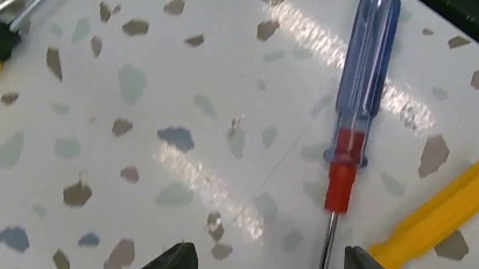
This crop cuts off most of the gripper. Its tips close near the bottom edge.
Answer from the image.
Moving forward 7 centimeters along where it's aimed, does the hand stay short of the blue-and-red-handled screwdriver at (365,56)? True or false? true
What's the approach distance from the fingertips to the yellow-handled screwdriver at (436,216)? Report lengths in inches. 1.5 inches
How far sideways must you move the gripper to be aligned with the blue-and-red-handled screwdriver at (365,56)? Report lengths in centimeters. right by 4.0 centimeters
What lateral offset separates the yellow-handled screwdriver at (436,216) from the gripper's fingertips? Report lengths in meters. right by 0.070 meters
